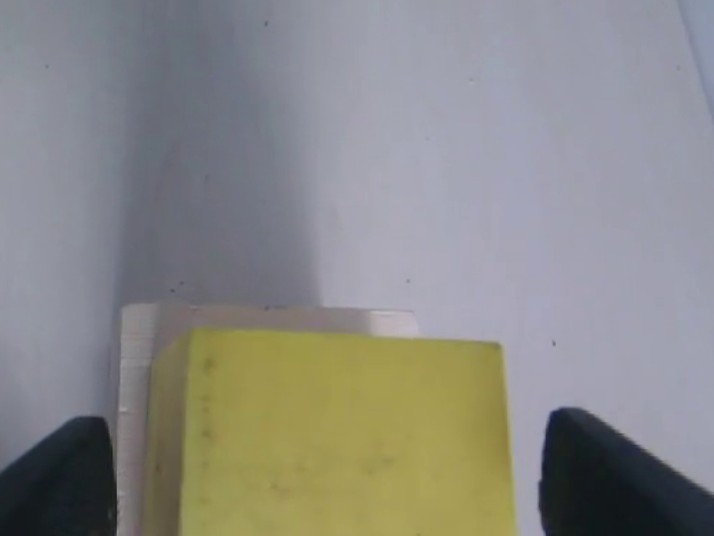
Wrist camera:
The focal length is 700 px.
Query: What's the camera depth reading for the spot at <181, 245>?
Result: 25.7 cm
Query: Which is the more faraway one, the bright yellow cube at pixel <329, 483> or the spot at <176, 70>?
Result: the spot at <176, 70>
Query: Depth-wise, which is further back, the spot at <693, 485> or the spot at <185, 60>?
Result: the spot at <185, 60>
Query: Distance of the spot at <181, 200> from the lens?
Result: 26.1 cm
Query: Say how far the spot at <181, 245> is from the bright yellow cube at pixel <329, 483>.
Result: 15.7 cm
Query: i need the depth for the spot at <689, 415>
Result: 32.3 cm
Query: what is distance of the spot at <74, 405> to the camera
Result: 23.2 cm
